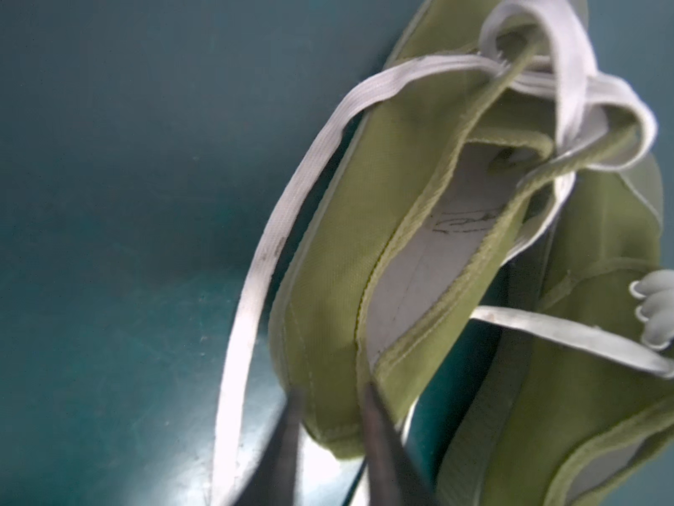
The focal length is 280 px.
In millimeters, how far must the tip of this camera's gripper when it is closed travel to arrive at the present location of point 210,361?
69

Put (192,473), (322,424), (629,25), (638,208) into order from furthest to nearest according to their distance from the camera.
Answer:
(629,25) → (638,208) → (192,473) → (322,424)

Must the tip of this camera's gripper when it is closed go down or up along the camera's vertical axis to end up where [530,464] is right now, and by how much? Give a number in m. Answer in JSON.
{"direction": "down", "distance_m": 0.036}

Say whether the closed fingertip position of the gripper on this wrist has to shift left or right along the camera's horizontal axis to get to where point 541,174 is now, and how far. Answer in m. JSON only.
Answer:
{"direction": "right", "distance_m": 0.072}

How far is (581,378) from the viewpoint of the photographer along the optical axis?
0.406ft

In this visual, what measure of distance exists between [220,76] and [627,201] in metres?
0.22

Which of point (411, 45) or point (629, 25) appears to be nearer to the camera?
point (411, 45)

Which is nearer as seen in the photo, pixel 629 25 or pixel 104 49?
pixel 104 49

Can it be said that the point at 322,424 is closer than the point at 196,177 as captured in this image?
Yes

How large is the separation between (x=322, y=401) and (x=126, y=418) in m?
0.10

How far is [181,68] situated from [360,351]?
0.442 feet

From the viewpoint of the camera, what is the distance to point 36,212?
108 millimetres

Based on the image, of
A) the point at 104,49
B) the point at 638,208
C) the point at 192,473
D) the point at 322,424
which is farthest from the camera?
the point at 638,208

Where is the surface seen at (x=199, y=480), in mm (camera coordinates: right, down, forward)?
(-65, 100, 134)

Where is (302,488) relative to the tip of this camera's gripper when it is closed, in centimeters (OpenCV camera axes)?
(-1.7, 6.9, 5.7)

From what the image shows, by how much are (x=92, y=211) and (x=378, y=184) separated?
0.12 meters

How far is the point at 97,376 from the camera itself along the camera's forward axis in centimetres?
11.8

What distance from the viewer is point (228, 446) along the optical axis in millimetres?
137

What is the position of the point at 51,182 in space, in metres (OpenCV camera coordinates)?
(-0.114, -0.026, 0.110)

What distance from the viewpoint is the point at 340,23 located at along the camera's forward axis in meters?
0.15

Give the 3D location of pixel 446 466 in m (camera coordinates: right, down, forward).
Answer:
(0.064, 0.116, 0.168)

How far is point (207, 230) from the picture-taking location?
0.13 metres

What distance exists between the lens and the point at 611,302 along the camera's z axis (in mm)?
132

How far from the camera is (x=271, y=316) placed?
133 millimetres

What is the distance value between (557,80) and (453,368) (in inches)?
5.98

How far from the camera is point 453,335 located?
0.11 metres

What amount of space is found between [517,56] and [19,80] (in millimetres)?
187
